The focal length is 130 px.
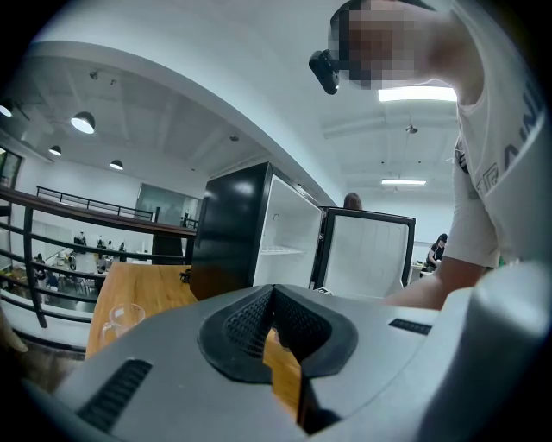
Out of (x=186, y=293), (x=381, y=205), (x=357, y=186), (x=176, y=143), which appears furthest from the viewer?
(x=357, y=186)

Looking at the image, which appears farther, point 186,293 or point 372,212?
point 372,212

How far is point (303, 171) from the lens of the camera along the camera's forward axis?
206.5 centimetres

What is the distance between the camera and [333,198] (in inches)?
127.74

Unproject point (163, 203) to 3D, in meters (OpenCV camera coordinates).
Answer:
(-4.110, -0.687, 4.005)

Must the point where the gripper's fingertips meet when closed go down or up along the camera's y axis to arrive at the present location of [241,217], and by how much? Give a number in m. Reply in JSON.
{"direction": "up", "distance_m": 0.062}

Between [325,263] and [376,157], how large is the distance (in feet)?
12.749

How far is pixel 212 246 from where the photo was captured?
375 mm

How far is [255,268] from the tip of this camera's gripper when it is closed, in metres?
0.179

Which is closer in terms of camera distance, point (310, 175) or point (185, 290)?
point (185, 290)

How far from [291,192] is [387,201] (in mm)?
5200

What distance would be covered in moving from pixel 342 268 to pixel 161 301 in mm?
723

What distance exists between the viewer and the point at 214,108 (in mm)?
964

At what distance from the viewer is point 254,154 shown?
3.422 m

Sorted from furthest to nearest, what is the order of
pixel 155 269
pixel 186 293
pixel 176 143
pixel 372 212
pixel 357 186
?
pixel 357 186 > pixel 176 143 > pixel 155 269 > pixel 372 212 > pixel 186 293

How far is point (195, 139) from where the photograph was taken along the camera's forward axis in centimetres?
278.7

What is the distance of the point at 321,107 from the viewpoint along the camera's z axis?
6.566ft

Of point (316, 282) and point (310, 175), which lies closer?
point (316, 282)

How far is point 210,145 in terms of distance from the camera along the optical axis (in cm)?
306.2

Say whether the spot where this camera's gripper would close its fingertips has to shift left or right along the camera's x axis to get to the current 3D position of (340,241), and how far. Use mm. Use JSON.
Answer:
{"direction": "right", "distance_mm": 281}

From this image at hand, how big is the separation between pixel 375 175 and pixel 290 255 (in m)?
4.567

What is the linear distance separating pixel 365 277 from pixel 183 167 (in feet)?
18.653

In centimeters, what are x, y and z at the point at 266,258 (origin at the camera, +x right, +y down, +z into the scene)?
(-3.8, 18.3, 63.3)

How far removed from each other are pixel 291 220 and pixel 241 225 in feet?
1.311

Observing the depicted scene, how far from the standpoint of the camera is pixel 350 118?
2.042 meters

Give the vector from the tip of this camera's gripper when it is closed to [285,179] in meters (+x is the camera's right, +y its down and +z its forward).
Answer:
(0.022, -0.167, 0.227)

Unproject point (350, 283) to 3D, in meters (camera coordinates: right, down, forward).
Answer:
(0.332, 0.268, 0.487)
